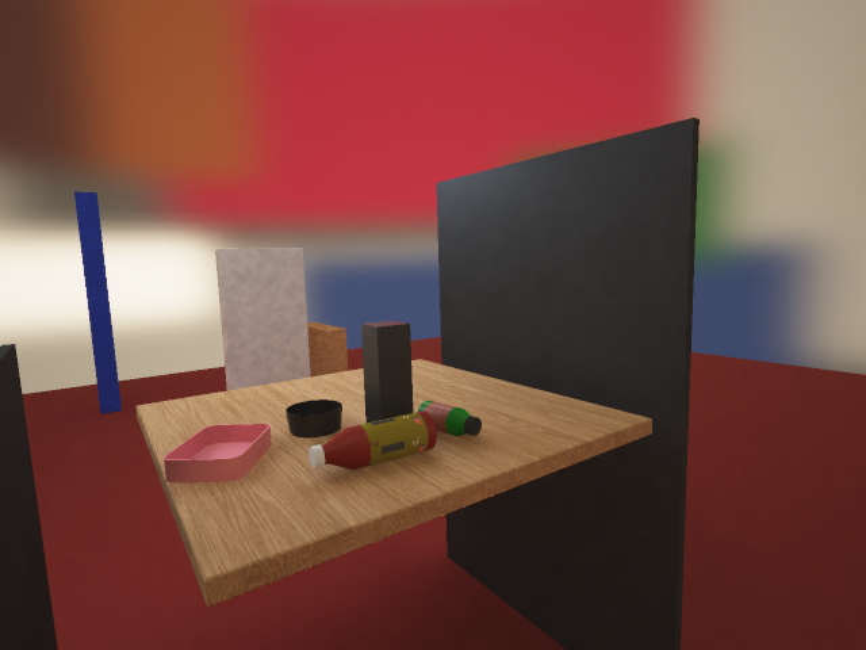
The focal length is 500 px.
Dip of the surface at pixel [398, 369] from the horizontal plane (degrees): 90
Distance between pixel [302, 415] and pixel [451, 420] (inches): 12
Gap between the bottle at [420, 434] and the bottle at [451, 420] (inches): 2
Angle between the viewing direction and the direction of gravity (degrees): 83
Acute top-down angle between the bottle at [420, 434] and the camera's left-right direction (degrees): 32
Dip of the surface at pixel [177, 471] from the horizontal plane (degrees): 90
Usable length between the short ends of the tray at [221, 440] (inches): 6
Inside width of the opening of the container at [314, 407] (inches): 4
